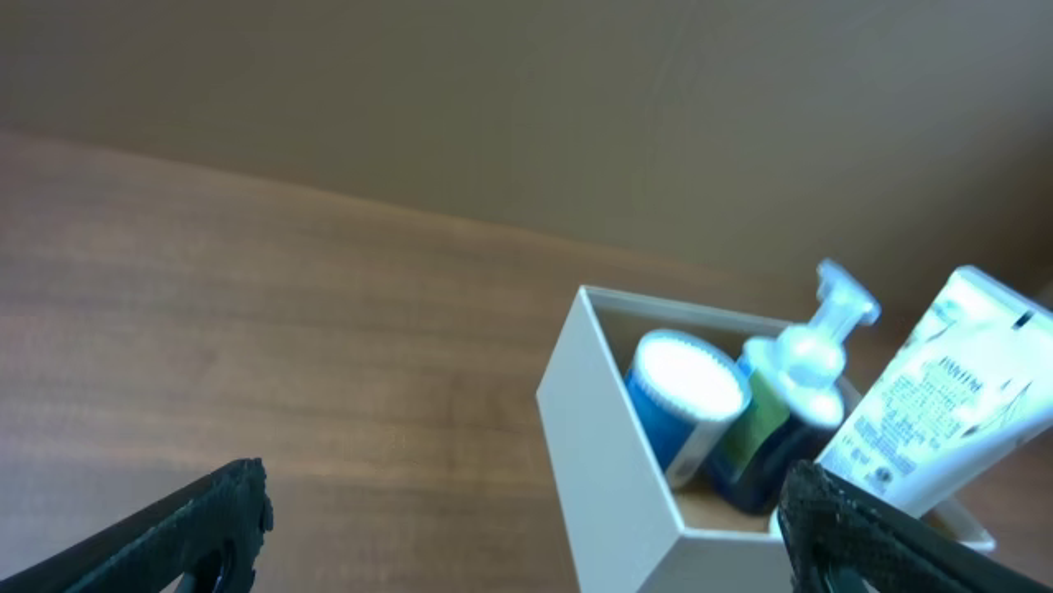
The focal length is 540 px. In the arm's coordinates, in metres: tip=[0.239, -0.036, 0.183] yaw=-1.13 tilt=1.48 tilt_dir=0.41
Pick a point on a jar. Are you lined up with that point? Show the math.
Jar: pixel (683, 387)
Spot straight below the gripper: below the image
Gap right in the image ≈ 0.142 m
Gap up in the image ≈ 0.200 m
Image right, in the arm's axes = (cos(yaw), sin(yaw)) = (cos(-1.13), sin(-1.13)) = (0.427, -0.904)
Image up, in the arm's axes = (-sin(yaw), cos(yaw)) = (0.904, 0.427)
Move = gap right · image right + gap up · image up = 0.142 · (0.427, -0.904) + 0.200 · (0.904, 0.427) = (0.241, -0.043) m
Target = tip + move = (0.239, -0.036) + (0.241, -0.043) = (0.480, -0.079) m
Distance to move = √(0.241² + (-0.043)²) = 0.245 m
Lined up (within 0.02 m)? 0.245 ≥ 0.02, so no
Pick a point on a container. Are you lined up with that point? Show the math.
Container: pixel (612, 445)
Spot straight below the gripper: below the image
Gap right in the image ≈ 0.085 m
Gap up in the image ≈ 0.139 m
Image right, in the arm's axes = (cos(yaw), sin(yaw)) = (cos(-1.13), sin(-1.13)) = (0.427, -0.904)
Image up, in the arm's axes = (-sin(yaw), cos(yaw)) = (0.904, 0.427)
Move = gap right · image right + gap up · image up = 0.085 · (0.427, -0.904) + 0.139 · (0.904, 0.427) = (0.162, -0.017) m
Target = tip + move = (0.239, -0.036) + (0.162, -0.017) = (0.401, -0.053) m
Distance to move = √(0.162² + (-0.017)²) = 0.163 m
Lined up (within 0.02 m)? 0.163 ≥ 0.02, so no
